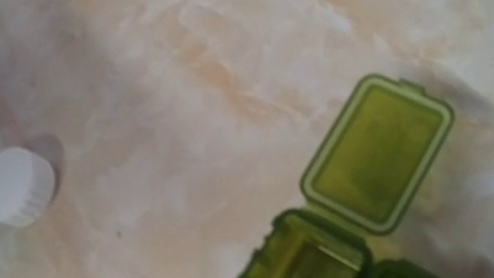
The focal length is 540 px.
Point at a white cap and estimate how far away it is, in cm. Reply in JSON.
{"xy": [19, 180], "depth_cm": 19.8}
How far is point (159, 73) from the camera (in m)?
0.20
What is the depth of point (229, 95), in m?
0.19
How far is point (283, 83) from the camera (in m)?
0.18
